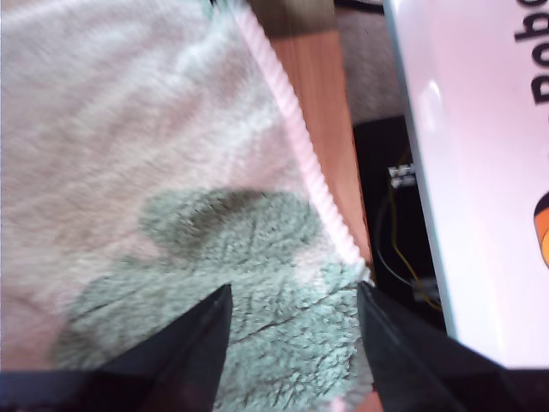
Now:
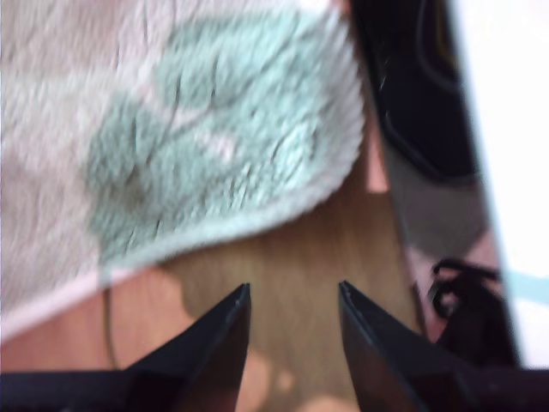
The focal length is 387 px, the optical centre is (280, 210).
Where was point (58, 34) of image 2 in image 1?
[156, 244]
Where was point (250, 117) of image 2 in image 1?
[300, 334]
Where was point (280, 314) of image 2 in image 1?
out of view
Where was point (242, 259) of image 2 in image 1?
out of view
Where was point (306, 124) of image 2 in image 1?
[344, 349]
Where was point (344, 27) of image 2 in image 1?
[371, 282]
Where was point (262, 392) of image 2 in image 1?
out of view
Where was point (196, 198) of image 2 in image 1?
[241, 394]
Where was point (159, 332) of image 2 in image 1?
out of view
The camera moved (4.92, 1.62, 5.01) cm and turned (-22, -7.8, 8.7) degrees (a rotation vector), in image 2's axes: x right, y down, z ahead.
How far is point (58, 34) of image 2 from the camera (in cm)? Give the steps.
In image 1: (156, 244)
Lens distortion: small
Without the rotation = (156, 244) rotated by (22, 7.8, -8.7) degrees = (204, 108)
Parallax in x = 204 − 58 = 146 px
Pixels from centre = 204 − 280 = -76 px
Depth = (focal length × move right − pixels from centre × move ahead) / parallax = (387 × 4.92 − (-76) × 5.01) / 146 = (1904.04 − (-380.76)) / 146 = 2284.8 / 146 = 15.6 cm
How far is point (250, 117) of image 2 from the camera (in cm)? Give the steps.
In image 1: (300, 334)
Lens distortion: small
Without the rotation = (300, 334) rotated by (22, 7.8, -8.7) degrees = (359, 174)
Parallax in x = 359 − 250 = 109 px
Pixels from centre = 359 − 280 = 79 px
Depth = (focal length × move right − pixels from centre × move ahead) / parallax = (387 × 4.92 − 79 × 5.01) / 109 = (1904.04 − 395.79) / 109 = 1508.25 / 109 = 13.8 cm
